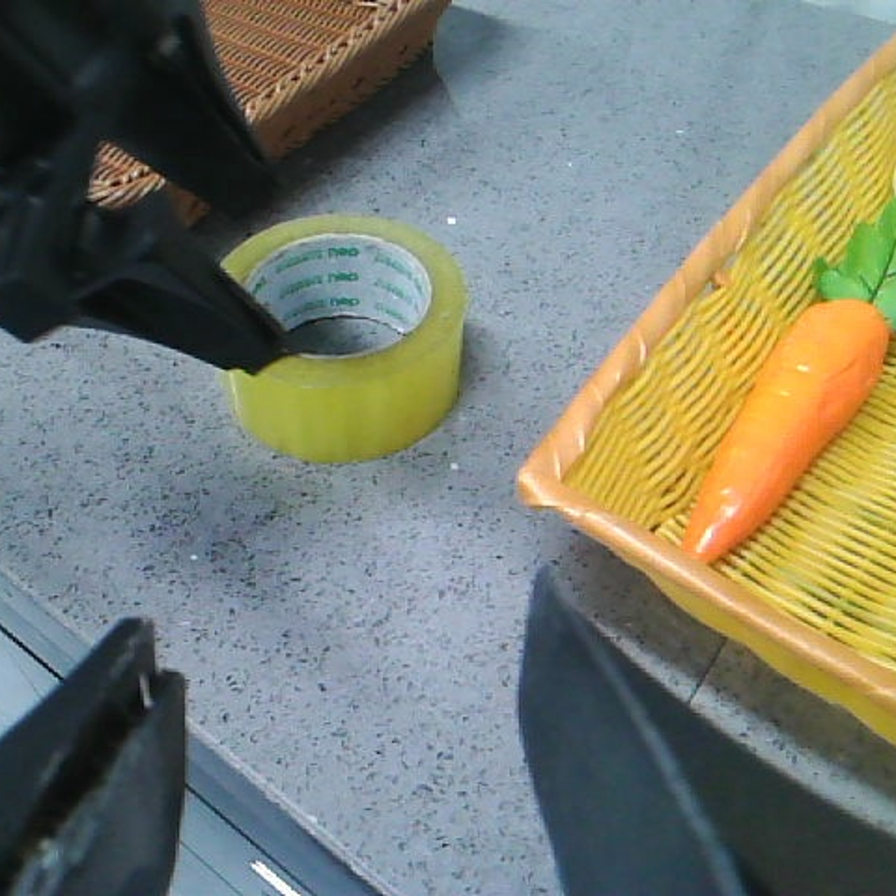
<question>Which side of the toy carrot is the midpoint between the toy carrot and the yellow tape roll, left or right?</question>
<answer>left</answer>
<question>If the image were spun a whole turn in its own plane, would the yellow tape roll lie to the right or left of the toy carrot?</question>
<answer>left</answer>
